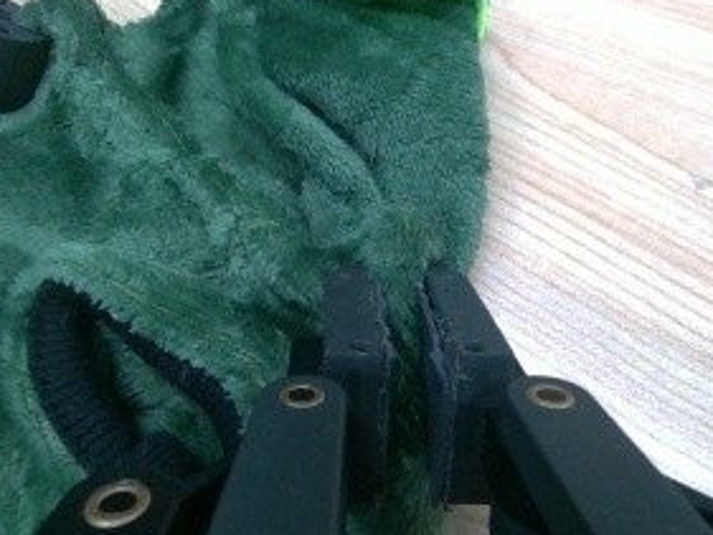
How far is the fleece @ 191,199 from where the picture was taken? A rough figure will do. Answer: 0.10 m.
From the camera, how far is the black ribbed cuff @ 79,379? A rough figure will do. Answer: 0.09 m.
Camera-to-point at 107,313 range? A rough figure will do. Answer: 0.09 m.
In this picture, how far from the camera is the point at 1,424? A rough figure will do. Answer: 0.09 m.
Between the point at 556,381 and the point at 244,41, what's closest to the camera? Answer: The point at 556,381.
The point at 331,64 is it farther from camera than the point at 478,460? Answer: Yep.
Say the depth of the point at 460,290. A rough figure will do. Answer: 0.09 m.
